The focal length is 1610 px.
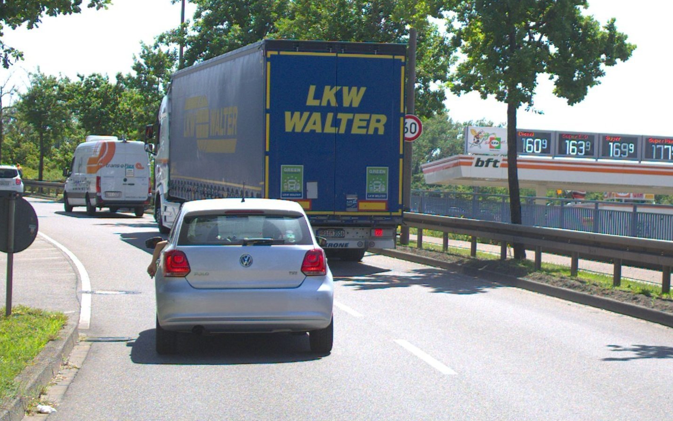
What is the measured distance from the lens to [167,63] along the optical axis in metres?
65.0

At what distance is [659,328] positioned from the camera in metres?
18.0

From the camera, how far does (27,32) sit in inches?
689

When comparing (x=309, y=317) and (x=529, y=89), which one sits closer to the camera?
(x=309, y=317)

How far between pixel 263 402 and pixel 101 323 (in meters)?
7.00

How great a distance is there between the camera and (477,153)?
6003cm

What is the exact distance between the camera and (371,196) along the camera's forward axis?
28.4 meters

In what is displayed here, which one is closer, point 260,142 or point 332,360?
point 332,360

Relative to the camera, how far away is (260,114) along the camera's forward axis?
2990cm

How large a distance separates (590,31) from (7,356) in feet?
56.8

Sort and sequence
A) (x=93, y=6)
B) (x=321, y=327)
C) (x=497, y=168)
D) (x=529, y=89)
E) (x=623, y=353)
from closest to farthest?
1. (x=321, y=327)
2. (x=623, y=353)
3. (x=93, y=6)
4. (x=529, y=89)
5. (x=497, y=168)

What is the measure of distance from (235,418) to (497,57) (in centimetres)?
1867

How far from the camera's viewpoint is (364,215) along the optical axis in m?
28.4

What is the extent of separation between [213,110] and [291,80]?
8213 mm

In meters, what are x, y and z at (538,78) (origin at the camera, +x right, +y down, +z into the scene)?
(3.47, -2.25, 27.59)

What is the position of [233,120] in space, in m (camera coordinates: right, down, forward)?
(-2.14, -1.85, 33.28)

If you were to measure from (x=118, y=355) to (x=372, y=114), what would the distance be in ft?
45.4

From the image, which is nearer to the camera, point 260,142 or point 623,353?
point 623,353

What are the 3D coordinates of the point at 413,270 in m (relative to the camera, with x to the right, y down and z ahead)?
(1.38, 1.06, 28.70)

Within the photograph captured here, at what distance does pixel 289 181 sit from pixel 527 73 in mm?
4524

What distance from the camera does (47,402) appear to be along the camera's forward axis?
10959 millimetres

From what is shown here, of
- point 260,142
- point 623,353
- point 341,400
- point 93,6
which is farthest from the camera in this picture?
point 260,142

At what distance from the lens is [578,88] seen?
2819 cm
